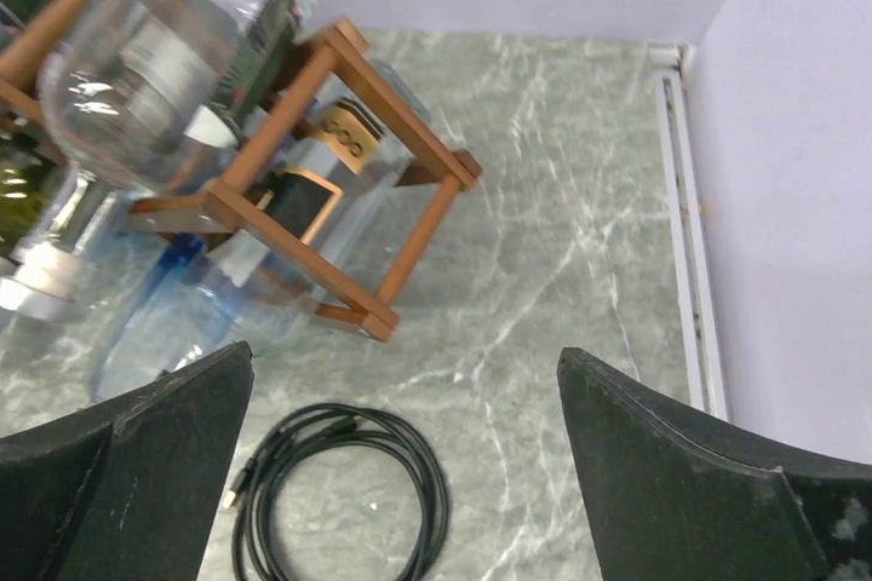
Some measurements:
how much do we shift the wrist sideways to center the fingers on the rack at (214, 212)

left by 9.2 cm

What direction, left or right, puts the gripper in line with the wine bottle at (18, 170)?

left

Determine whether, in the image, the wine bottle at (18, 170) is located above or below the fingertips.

above

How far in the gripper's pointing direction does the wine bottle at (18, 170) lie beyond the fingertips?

18.1 cm

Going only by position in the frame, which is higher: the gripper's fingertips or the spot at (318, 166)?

the spot at (318, 166)

